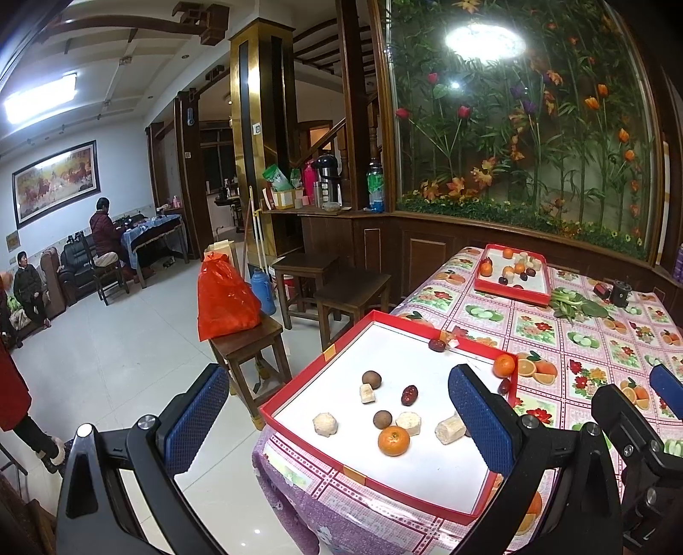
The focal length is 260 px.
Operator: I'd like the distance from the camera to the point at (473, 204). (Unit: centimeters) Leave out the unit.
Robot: 132.8
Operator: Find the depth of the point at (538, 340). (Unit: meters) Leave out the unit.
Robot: 0.384
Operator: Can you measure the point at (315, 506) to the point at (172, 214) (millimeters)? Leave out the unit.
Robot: 4260
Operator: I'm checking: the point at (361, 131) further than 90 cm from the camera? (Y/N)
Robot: Y
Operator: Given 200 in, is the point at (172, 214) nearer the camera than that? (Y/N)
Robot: Y
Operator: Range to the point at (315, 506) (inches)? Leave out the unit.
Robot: 8.3
